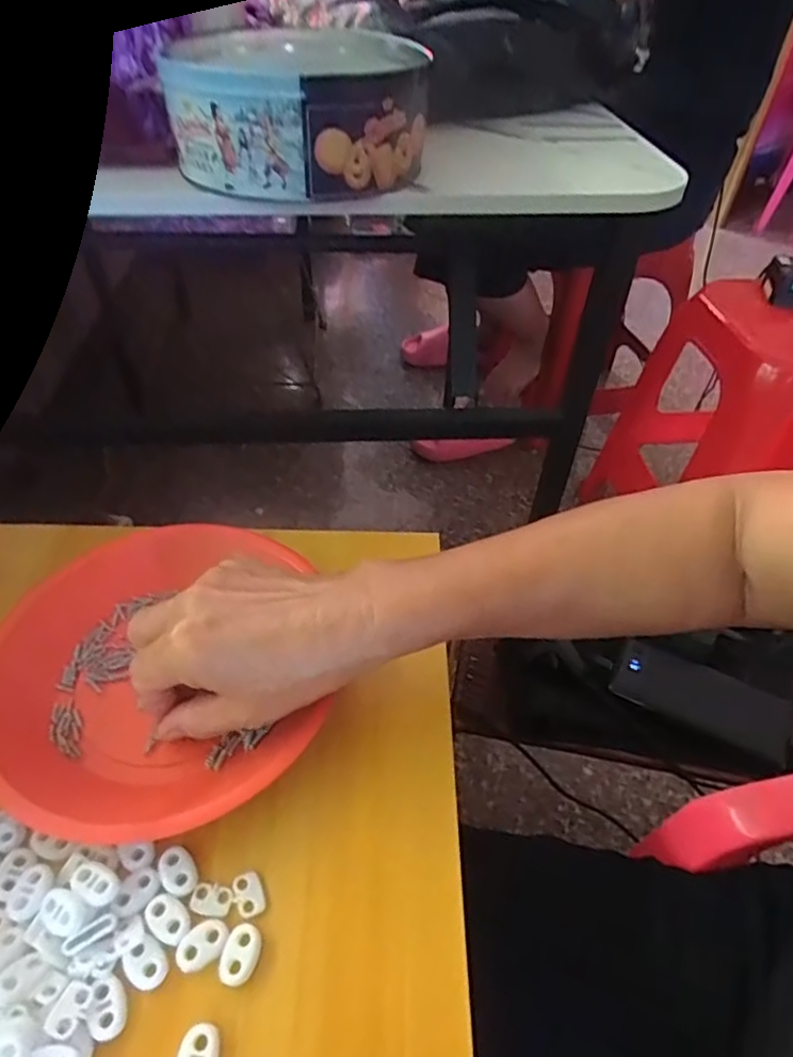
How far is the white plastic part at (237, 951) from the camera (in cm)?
27.1
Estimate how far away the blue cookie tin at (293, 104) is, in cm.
47.8
